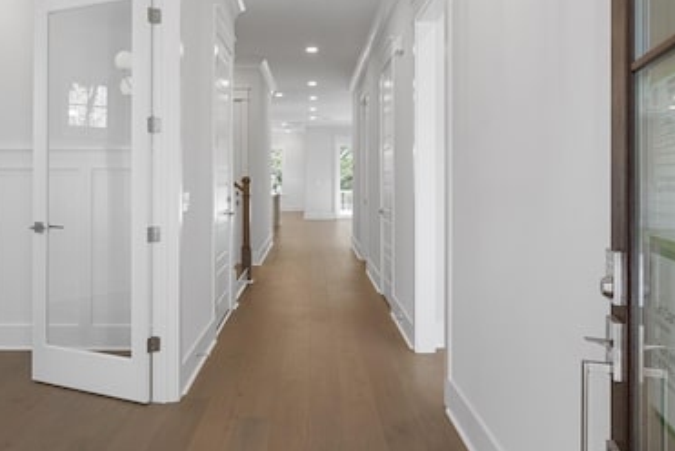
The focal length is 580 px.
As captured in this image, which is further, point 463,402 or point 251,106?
point 251,106

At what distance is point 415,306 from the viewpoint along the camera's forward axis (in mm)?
4082

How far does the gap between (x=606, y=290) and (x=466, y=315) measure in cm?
173

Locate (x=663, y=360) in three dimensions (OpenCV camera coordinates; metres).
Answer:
(0.52, 0.21, 0.97)

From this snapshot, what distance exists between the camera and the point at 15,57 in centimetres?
375

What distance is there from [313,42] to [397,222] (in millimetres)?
2926

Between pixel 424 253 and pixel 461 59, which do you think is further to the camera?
pixel 424 253

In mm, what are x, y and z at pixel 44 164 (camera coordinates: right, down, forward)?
(-1683, -353, 3210)

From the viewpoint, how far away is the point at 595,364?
41.4 inches

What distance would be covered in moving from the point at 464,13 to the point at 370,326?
2834 mm

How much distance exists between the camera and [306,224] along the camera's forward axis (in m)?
14.0

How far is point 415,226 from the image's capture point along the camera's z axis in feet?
13.3

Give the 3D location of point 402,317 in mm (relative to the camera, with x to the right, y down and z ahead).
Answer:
(497, 693, 4557)

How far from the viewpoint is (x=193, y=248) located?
3600 millimetres

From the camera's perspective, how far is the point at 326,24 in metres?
5.85

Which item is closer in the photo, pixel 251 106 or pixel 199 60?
pixel 199 60

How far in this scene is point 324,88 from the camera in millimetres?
10036

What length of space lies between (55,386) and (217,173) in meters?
1.93

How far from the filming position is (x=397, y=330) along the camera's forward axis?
4.67 metres

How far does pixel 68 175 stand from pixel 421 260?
2.32 meters

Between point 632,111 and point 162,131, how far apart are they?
8.07 feet

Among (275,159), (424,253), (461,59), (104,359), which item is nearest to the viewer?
(461,59)

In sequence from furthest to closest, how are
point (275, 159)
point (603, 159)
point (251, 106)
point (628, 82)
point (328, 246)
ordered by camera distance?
point (275, 159) > point (328, 246) > point (251, 106) > point (603, 159) > point (628, 82)
